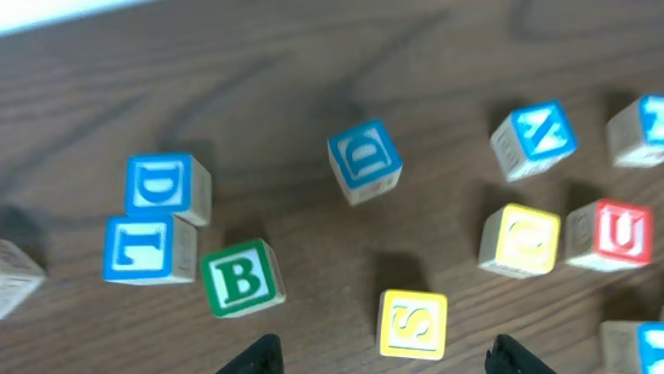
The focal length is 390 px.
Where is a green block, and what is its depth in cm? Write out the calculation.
Pixel: (241, 276)
Opposite edges: (232, 246), (252, 312)
Span in pixels = √((252 − 232)² + (312 − 246)²) = 69 px
Actual span ≈ 3.2 cm
Distance = focal length × actual span ÷ span in pixels = 390 × 3.2 ÷ 69 = 18.1 cm
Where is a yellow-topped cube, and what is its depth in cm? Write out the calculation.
Pixel: (413, 310)
Opposite edges: (378, 321), (446, 327)
Span in pixels = √((446 − 378)² + (327 − 321)²) = 68 px
Actual span ≈ 3.2 cm
Distance = focal length × actual span ÷ span in pixels = 390 × 3.2 ÷ 68 = 18.4 cm
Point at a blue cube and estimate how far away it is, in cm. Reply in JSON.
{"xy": [364, 159], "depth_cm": 20.0}
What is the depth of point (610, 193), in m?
0.242
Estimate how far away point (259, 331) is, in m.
0.206
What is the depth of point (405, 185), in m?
0.231
